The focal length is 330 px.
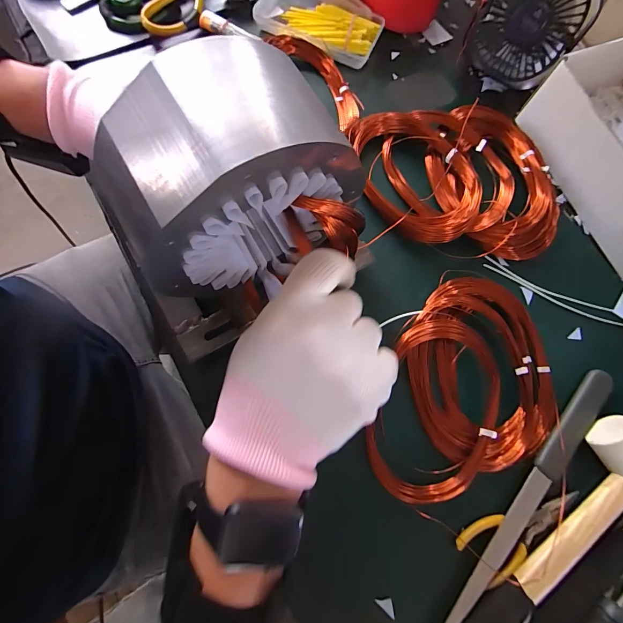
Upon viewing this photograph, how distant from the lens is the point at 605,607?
0.879 feet

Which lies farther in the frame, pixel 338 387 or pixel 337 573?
pixel 337 573

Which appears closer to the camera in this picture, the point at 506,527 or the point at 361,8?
the point at 506,527

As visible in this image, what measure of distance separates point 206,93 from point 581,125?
395 mm

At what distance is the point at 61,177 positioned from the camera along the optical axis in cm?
114.8

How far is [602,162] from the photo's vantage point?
0.343m

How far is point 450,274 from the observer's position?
0.356 meters

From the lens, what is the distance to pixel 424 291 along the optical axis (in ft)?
1.161

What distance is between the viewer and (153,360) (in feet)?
1.601

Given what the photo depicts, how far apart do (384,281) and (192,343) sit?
0.660 ft

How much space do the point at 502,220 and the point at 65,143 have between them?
1.374ft

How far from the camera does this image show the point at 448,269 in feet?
1.168

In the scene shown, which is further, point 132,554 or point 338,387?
point 132,554

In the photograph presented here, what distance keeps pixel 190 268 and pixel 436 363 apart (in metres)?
0.249

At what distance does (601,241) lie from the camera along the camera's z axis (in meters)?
0.372

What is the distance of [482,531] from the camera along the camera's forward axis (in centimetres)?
28.3

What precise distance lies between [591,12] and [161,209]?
19.29 inches

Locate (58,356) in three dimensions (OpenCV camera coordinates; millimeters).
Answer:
(-231, 41, 299)

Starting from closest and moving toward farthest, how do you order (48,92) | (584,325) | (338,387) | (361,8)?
(338,387) → (48,92) → (584,325) → (361,8)

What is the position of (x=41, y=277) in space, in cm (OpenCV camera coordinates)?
(-38.1, -4.7, 46.3)

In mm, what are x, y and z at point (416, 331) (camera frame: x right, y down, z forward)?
(103, 20, 320)

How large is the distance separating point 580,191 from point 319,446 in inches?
16.45

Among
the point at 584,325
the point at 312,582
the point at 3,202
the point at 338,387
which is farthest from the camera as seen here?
the point at 3,202
